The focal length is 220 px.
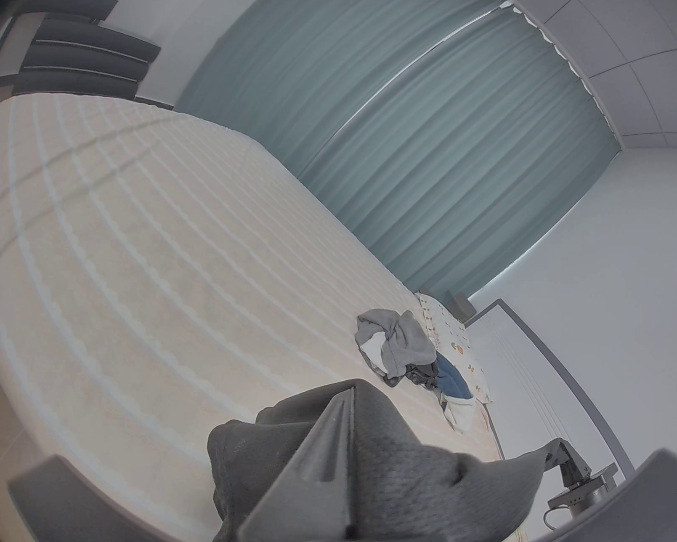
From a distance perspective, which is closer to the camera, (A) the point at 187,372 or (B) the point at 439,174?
(A) the point at 187,372

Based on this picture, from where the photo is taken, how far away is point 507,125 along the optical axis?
1.17m

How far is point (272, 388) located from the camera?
0.30m

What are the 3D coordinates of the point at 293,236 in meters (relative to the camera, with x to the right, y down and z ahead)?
(-0.150, -0.116, 0.719)

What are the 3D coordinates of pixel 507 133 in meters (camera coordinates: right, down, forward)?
(1.230, -1.058, 1.193)

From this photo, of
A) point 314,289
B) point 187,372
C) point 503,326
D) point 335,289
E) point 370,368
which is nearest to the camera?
point 187,372

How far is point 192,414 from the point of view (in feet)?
0.65

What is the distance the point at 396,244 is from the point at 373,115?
38.70 inches

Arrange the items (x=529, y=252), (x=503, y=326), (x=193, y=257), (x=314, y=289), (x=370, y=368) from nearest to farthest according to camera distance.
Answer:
1. (x=193, y=257)
2. (x=370, y=368)
3. (x=314, y=289)
4. (x=503, y=326)
5. (x=529, y=252)

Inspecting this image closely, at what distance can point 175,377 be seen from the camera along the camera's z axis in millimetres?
214

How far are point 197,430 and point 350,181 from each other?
165.0cm

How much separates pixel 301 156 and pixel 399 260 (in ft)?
3.66

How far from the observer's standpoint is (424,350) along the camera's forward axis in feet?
1.80

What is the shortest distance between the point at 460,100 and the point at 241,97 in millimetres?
1745

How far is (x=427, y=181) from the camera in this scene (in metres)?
1.46

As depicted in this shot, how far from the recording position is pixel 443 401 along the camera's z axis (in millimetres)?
605

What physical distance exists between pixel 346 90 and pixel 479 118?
1.00 metres

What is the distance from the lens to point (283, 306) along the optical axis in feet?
1.47

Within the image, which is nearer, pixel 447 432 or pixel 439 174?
pixel 447 432

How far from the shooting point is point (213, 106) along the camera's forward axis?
1.57m

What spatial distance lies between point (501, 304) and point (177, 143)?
1897mm

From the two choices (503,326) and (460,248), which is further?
(460,248)

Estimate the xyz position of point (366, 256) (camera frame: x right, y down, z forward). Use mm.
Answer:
(160, -85, 1244)
